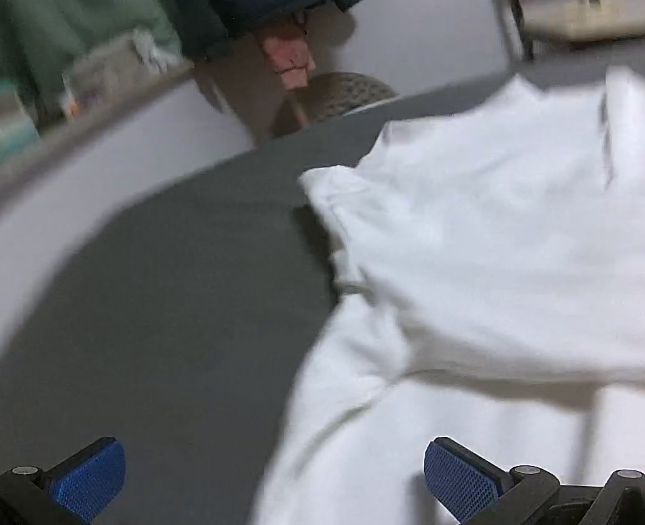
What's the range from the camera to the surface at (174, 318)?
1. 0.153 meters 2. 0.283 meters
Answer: 2
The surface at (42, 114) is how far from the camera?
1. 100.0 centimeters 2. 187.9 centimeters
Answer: 1
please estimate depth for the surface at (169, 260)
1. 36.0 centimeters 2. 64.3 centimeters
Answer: 1
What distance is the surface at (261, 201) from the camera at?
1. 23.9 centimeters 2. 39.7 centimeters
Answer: 2
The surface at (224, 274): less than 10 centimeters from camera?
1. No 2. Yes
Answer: 1
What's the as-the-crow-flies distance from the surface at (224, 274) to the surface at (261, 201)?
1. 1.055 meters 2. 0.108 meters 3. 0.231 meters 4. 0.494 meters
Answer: 2
